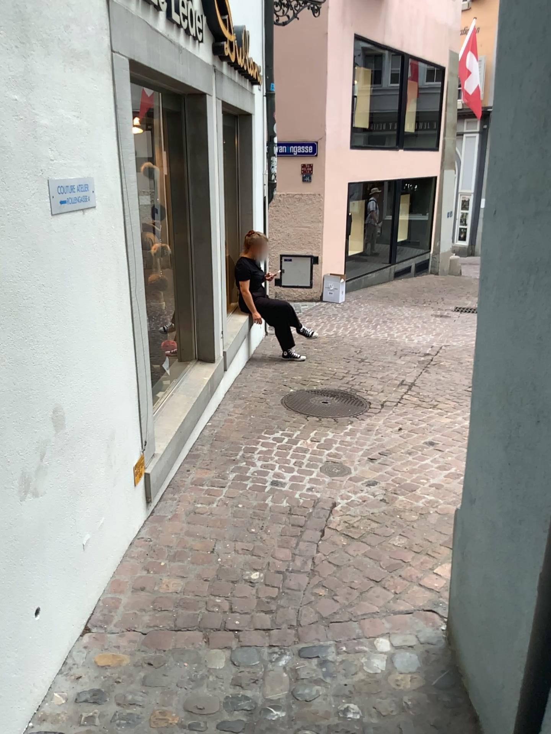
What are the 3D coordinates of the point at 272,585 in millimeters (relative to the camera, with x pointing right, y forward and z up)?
(-7, 2629, -974)

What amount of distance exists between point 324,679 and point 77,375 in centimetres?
137

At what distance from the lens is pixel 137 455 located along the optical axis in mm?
3025

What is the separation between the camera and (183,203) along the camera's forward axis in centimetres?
431

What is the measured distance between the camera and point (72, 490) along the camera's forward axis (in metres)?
2.18

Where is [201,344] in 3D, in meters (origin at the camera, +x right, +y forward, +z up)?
(-0.56, 4.68, 0.11)

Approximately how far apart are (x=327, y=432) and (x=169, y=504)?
1453mm

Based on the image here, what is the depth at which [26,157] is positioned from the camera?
1.76 m

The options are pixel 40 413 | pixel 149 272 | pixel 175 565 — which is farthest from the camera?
pixel 149 272

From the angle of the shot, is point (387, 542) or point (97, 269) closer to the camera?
point (97, 269)

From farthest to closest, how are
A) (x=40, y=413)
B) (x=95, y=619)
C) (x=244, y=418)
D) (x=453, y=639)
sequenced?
(x=244, y=418) → (x=95, y=619) → (x=453, y=639) → (x=40, y=413)

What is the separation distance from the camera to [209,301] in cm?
464

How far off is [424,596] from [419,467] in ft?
4.20

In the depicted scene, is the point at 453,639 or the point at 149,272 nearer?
the point at 453,639

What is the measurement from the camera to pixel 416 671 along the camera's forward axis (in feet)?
6.95

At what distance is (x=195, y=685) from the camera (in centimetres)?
207

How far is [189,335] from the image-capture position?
4.63 m

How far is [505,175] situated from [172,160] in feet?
10.0

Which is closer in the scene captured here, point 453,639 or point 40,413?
point 40,413

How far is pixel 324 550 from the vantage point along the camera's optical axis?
9.43 feet

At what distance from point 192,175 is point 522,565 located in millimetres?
3476

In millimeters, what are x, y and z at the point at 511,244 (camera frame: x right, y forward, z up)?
(615, 1588, 300)

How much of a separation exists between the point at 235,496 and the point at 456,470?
1330 millimetres
